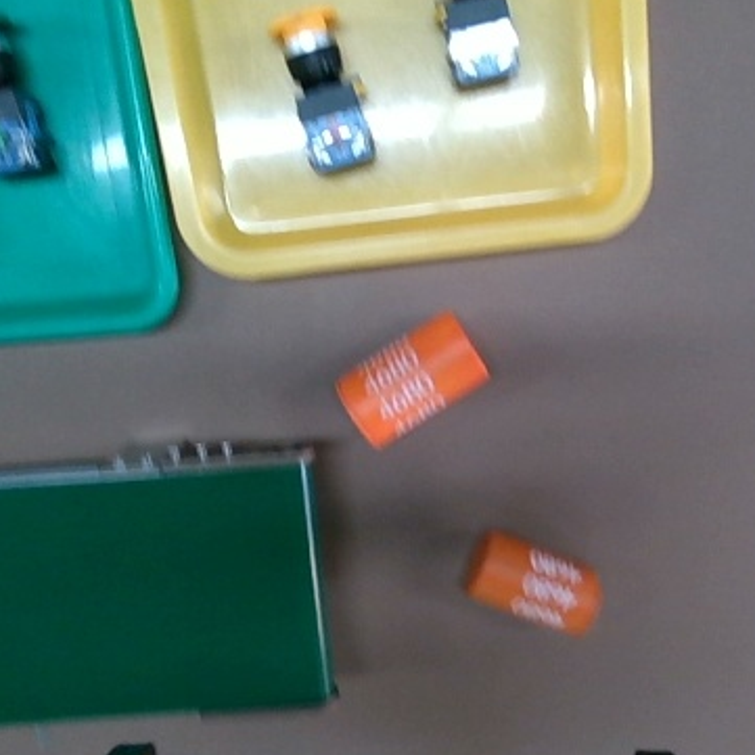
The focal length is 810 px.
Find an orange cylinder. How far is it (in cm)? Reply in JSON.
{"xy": [425, 369], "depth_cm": 46.4}
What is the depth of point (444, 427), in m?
0.51
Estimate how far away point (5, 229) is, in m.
0.46
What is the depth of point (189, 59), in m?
0.44
